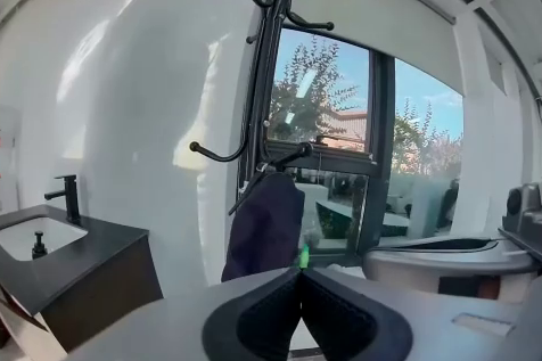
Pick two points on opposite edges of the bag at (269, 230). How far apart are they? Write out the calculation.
Physical size: about 9.1 cm
Edge pixels: (233, 223), (299, 236)
Apparent size = sqrt((299 - 233)^2 + (236 - 223)^2) = 67 px
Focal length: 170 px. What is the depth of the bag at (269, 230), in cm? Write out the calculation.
Depth = focal length * physical size / apparent size = 170 * 9.1 / 67 = 23.1 cm
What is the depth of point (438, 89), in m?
0.930
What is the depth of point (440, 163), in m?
1.086
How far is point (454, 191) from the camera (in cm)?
117.0
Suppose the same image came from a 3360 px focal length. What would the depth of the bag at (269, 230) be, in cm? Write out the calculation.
Depth = focal length * physical size / apparent size = 3360 * 9.1 / 67 = 456.4 cm
